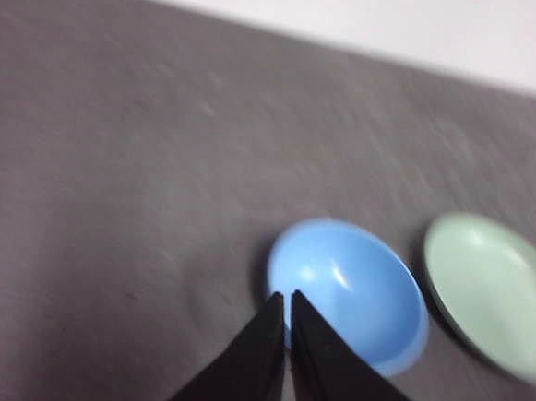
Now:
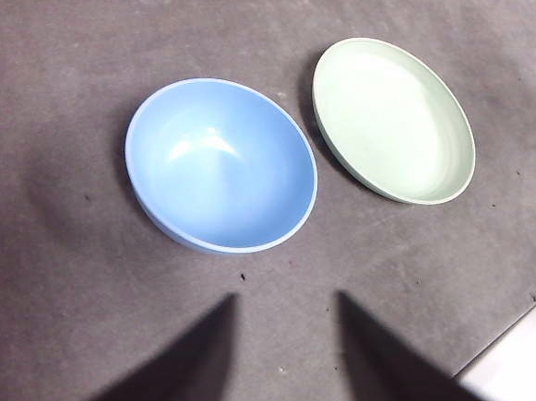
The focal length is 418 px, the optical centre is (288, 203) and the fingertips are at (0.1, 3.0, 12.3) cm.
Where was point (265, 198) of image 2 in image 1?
[369, 329]
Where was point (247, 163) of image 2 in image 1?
[359, 299]
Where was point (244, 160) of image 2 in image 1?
[356, 296]
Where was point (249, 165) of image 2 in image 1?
[360, 301]
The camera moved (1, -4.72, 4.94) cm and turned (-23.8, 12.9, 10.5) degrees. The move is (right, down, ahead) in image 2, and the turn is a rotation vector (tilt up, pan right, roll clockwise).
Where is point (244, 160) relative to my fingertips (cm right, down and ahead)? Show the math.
In image 1: (356, 296)
Lens distortion: small
Corrected for the turn = (356, 296) rotated by (23.8, -12.9, -10.5) degrees = (260, 115)
Disparity in y = 115 - 160 = -45 px
Pixels from centre = 115 - 203 = -88 px
Depth = (focal length * move down - pixels from centre * move ahead) / disparity = (418 * (-4.72) - (-88) * 4.94) / (-45) = (-1972.96 - (-434.72)) / (-45) = -1538.24 / (-45) = 34.2 cm
Right of the camera = (x - centre x) * depth / focal length = (244 - 288) * 34.2 / 418 = -3.6 cm
Down from the camera = (y - centre y) * depth / focal length = (160 - 203) * 34.2 / 418 = -3.5 cm
Offset = (right, down, depth) - fingertips = (-3.6, -3.5, 34.2) - (0.1, 3.0, 12.3) = (-3.7, -6.5, 21.9) cm
If I closed now, would that point be between the fingertips? no
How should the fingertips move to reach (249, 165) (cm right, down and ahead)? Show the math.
In image 1: (360, 301)
Lens distortion: small
Corrected for the turn = (360, 301) rotated by (23.8, -12.9, -10.5) degrees = (264, 119)
Disparity in y = 119 - 165 = -46 px
Pixels from centre = 119 - 203 = -84 px
Depth = (focal length * move down - pixels from centre * move ahead) / disparity = (418 * (-4.72) - (-84) * 4.94) / (-46) = (-1972.96 - (-414.96)) / (-46) = -1558 / (-46) = 33.9 cm
Right of the camera = (x - centre x) * depth / focal length = (249 - 288) * 33.9 / 418 = -3.2 cm
Down from the camera = (y - centre y) * depth / focal length = (165 - 203) * 33.9 / 418 = -3.1 cm
Offset = (right, down, depth) - fingertips = (-3.2, -3.1, 33.9) - (0.1, 3.0, 12.3) = (-3.3, -6.1, 21.6) cm
If I closed now, would that point be between the fingertips? no
